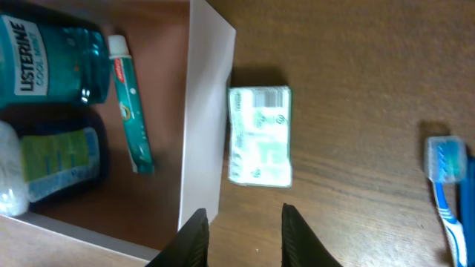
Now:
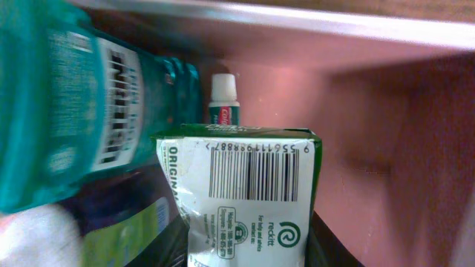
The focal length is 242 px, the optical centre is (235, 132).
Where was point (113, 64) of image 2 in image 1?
[13, 30]
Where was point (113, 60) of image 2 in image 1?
[13, 27]
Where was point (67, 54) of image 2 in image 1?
out of view
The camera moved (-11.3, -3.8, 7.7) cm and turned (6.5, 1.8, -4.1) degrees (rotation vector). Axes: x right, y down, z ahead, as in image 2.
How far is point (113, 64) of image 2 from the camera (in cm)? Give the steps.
In image 1: (13, 30)
Lens distortion: small
Without the rotation = (13, 30) rotated by (-6.5, -1.8, 4.1) degrees = (16, 43)
Shift in x = 16 − 113 = -97 px
Pixels from centre = 16 − 235 = -219 px
Depth = (focal length × move right − pixels from centre × move ahead) / shift = (242 × (-11.3) − (-219) × 7.7) / (-97) = (-2734.6 − (-1686.3)) / (-97) = -1048.3 / (-97) = 10.8 cm
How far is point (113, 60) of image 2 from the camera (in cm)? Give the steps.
In image 1: (13, 27)
Lens distortion: small
Without the rotation = (13, 27) rotated by (-6.5, -1.8, 4.1) degrees = (16, 40)
Shift in x = 16 − 113 = -97 px
Pixels from centre = 16 − 235 = -219 px
Depth = (focal length × move right − pixels from centre × move ahead) / shift = (242 × (-11.3) − (-219) × 7.7) / (-97) = (-2734.6 − (-1686.3)) / (-97) = -1048.3 / (-97) = 10.8 cm
